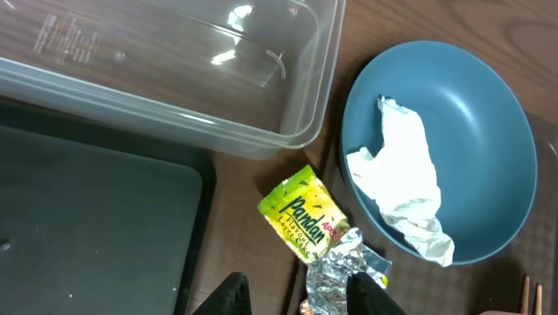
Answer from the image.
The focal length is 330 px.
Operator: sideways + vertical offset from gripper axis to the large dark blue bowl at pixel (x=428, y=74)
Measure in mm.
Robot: Shift 130 mm right and 13 mm up.
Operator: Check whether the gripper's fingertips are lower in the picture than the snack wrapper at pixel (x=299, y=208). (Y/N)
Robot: Y.
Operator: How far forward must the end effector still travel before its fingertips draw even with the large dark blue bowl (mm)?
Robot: 276 mm or so.
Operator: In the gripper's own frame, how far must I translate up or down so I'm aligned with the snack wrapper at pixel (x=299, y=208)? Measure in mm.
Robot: It's 75 mm down in the gripper's frame.
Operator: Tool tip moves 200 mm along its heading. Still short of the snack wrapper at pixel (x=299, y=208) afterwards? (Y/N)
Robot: N
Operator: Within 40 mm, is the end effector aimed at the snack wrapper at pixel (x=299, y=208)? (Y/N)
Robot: N
